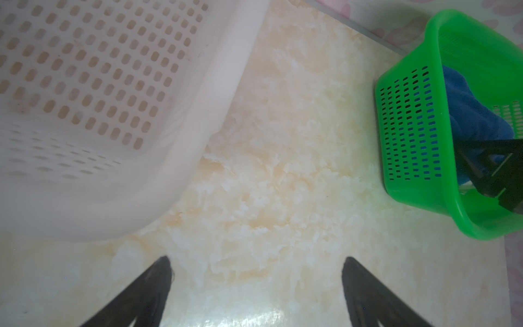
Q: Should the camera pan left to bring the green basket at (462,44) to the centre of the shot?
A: no
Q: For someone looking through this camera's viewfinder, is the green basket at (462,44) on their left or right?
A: right
